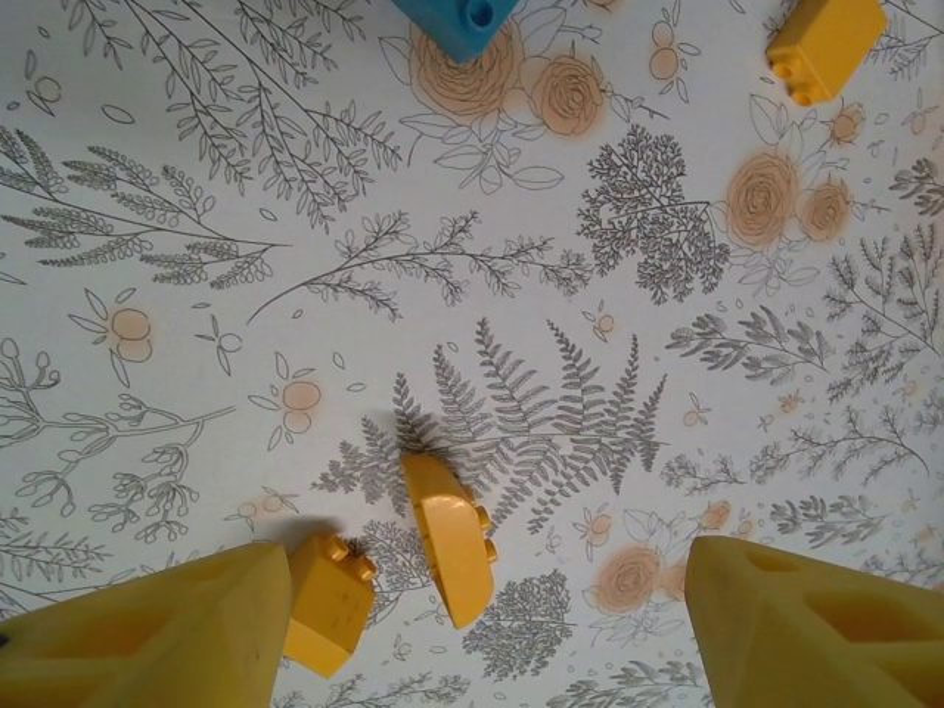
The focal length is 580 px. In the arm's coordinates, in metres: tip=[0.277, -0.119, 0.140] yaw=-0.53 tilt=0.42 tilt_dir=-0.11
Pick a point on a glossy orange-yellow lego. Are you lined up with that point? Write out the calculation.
Glossy orange-yellow lego: at (828, 37)
Going straight down, the gripper lands at: (349, 360)
Offset right in the picture: about 0.191 m
Offset up in the picture: about 0.113 m
Picture right, in the arm's axes = (cos(yaw), sin(yaw)) = (cos(-0.53), sin(-0.53)) = (0.863, -0.506)
Picture up, in the arm's axes = (-sin(yaw), cos(yaw)) = (0.506, 0.863)
Move = offset right * picture right + offset up * picture up = 0.191 * (0.863, -0.506) + 0.113 * (0.506, 0.863) = (0.222, 0.001) m
New position = tip + move = (0.277, -0.119) + (0.222, 0.001) = (0.499, -0.118) m
Distance to move = sqrt(0.222^2 + 0.001^2) = 0.222 m
Lined up (within 0.02 m)? 0.222 >= 0.02, so no
